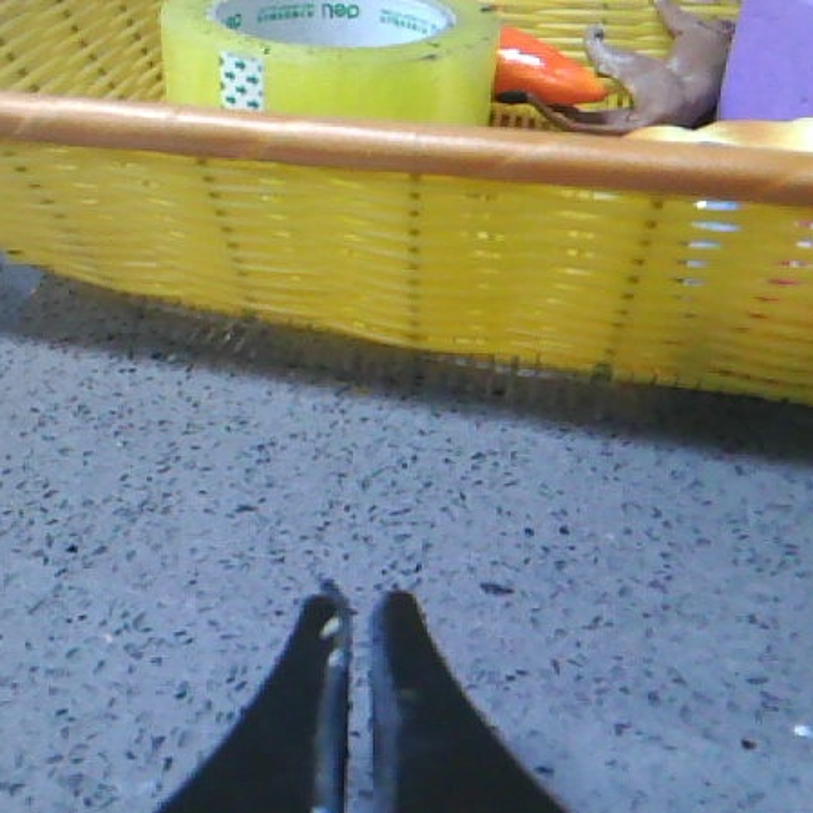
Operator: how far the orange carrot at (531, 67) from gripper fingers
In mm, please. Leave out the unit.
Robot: 284
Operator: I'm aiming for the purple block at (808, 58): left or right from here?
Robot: right
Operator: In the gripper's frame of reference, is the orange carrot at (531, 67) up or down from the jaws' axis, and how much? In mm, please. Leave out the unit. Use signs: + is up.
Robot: 76
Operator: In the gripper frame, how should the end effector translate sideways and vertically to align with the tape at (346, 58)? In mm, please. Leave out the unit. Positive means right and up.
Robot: (1, 77)
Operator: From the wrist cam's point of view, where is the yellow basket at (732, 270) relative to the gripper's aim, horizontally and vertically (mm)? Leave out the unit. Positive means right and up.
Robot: (75, 36)
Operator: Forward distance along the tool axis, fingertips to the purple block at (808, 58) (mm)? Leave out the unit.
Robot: 206
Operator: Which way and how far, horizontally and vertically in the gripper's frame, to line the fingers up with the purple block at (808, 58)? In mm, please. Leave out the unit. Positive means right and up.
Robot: (148, 77)
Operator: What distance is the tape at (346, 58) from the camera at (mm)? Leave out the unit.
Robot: 252
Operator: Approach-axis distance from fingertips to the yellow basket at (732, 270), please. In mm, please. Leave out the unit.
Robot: 74
